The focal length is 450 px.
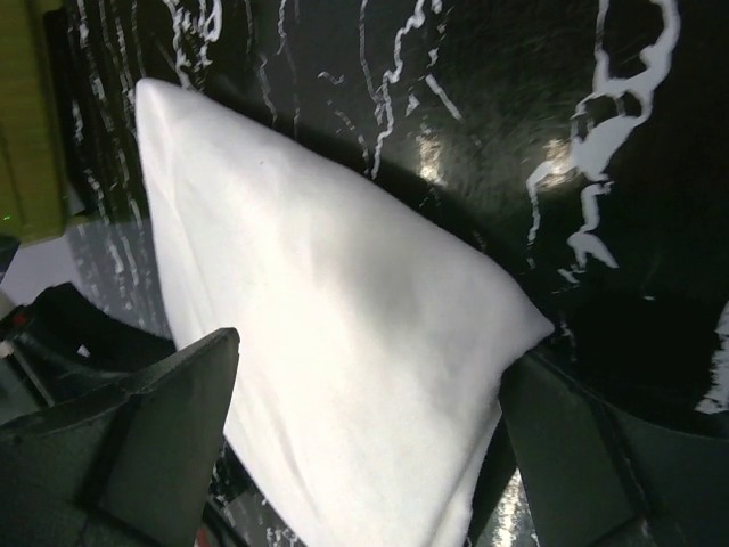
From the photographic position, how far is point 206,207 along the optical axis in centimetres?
21.8

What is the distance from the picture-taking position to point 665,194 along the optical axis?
0.103 metres

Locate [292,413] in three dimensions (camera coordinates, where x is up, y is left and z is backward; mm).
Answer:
(-68, 39, -223)

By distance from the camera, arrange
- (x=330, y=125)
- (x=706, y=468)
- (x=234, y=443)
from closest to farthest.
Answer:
(x=706, y=468) → (x=330, y=125) → (x=234, y=443)

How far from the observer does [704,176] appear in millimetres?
97

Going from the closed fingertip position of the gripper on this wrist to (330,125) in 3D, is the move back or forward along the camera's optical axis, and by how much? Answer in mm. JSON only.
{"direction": "forward", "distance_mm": 27}

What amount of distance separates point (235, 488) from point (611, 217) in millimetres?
458

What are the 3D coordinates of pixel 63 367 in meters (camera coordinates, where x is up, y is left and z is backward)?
(-0.056, 0.193, -0.278)

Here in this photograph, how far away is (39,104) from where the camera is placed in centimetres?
38.7

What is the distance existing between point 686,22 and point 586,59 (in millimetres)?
20

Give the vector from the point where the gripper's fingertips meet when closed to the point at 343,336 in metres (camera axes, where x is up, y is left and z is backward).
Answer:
(-0.003, 0.008, -0.022)

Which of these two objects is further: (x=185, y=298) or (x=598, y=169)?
(x=185, y=298)

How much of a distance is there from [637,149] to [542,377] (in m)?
0.059

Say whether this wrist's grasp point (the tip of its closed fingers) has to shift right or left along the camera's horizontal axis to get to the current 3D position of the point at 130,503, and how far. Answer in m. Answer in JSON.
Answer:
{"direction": "left", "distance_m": 0.043}

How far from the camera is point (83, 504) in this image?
0.227ft

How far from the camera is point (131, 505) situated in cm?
8.3

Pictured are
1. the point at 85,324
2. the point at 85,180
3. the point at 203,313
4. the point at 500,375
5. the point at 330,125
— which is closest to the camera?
the point at 500,375

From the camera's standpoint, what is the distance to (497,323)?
0.123 metres

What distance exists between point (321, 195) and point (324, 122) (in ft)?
0.121

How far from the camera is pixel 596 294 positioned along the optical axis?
0.123 meters

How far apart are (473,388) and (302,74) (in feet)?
0.445

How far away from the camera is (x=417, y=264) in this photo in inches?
5.40

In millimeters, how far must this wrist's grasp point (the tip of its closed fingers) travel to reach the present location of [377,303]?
12

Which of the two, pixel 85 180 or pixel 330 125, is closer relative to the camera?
pixel 330 125

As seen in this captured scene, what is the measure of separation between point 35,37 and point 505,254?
0.411 metres

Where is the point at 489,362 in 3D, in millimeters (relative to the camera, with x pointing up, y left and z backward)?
(-24, -34, -127)

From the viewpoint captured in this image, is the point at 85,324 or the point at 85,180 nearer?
the point at 85,324
